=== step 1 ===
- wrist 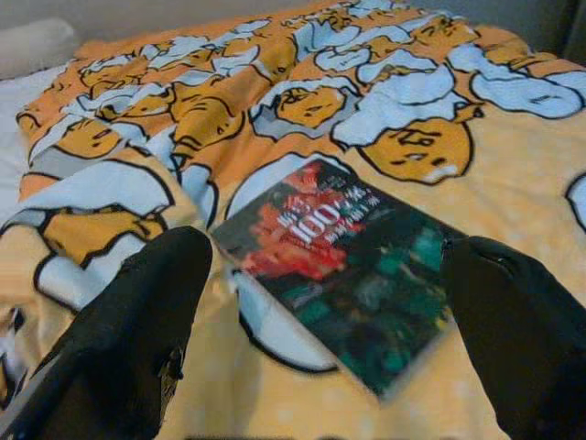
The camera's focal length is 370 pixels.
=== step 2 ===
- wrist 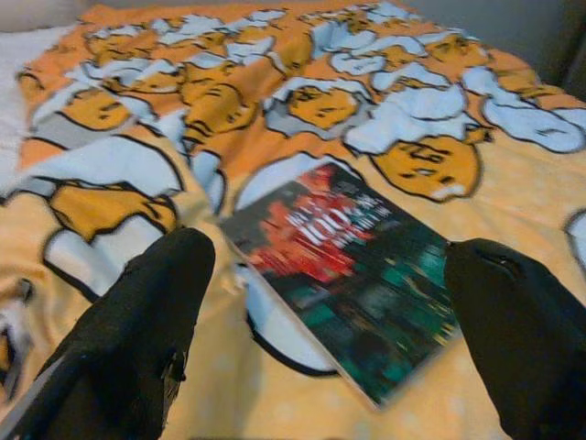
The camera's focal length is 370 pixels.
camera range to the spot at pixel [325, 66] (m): 0.656
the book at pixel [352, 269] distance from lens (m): 0.296
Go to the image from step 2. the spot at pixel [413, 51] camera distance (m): 0.696
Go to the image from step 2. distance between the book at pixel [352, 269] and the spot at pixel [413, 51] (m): 0.566
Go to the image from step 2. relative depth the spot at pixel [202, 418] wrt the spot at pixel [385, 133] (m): -0.267
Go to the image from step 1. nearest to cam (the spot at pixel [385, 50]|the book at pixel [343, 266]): book at pixel [343, 266]
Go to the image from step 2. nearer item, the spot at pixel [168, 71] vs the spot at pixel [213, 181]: spot at pixel [213, 181]
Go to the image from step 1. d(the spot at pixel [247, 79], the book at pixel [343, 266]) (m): 0.417
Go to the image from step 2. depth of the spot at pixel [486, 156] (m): 0.415
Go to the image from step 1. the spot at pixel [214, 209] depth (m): 0.376
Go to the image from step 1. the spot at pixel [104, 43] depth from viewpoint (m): 1.001
